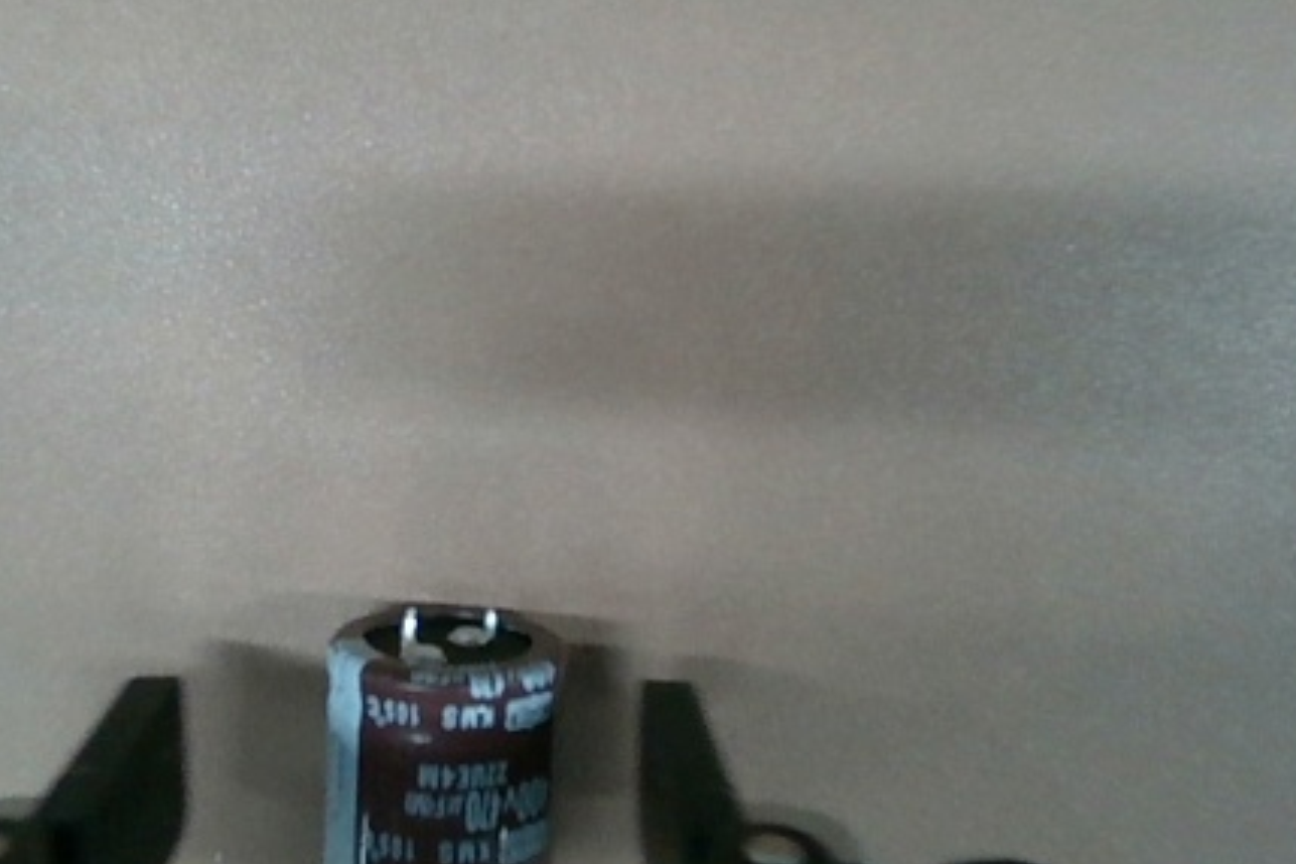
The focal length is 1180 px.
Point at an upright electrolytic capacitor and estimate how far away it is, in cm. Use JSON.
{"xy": [445, 862], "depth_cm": 13.6}
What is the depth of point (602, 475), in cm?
16.0
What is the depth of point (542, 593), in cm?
16.1
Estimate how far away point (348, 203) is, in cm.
16.1
